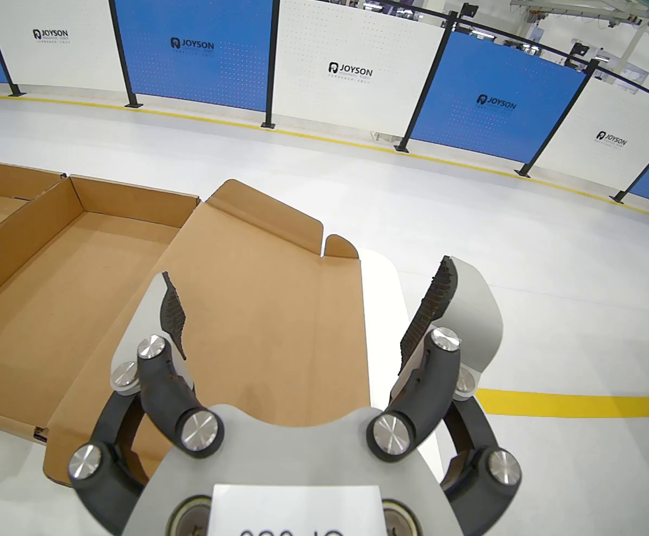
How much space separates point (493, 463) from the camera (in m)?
0.069

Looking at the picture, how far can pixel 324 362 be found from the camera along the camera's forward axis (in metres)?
0.300

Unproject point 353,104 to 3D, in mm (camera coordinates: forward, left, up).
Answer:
(2529, -259, 1596)

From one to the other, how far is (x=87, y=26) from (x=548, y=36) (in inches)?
194.50

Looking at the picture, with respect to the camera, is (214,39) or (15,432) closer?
(15,432)

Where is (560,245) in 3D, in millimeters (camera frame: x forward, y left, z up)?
(2075, -1836, 164)

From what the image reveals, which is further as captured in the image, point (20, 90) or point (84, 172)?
point (20, 90)

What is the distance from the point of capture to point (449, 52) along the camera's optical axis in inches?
83.69

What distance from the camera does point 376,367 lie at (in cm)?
31.7

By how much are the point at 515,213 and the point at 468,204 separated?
1.485 ft

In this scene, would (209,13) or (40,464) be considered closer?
(40,464)

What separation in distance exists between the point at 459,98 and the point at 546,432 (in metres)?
2.624

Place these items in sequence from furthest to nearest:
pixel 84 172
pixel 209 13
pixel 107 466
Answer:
pixel 209 13
pixel 84 172
pixel 107 466

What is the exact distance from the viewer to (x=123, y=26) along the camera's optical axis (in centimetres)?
194.1

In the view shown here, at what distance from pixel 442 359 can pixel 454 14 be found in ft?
9.759

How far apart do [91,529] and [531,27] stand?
4.824 metres

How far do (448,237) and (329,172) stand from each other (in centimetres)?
103.6

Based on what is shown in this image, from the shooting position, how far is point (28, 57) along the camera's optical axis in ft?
6.305

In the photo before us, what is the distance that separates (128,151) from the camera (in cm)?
175.0

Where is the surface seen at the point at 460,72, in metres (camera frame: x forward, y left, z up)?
(2.236, -1.191, 1.715)

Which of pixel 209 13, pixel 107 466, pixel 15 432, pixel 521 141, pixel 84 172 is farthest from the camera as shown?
pixel 521 141

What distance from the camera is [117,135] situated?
186.5 centimetres

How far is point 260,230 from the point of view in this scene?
39.5cm
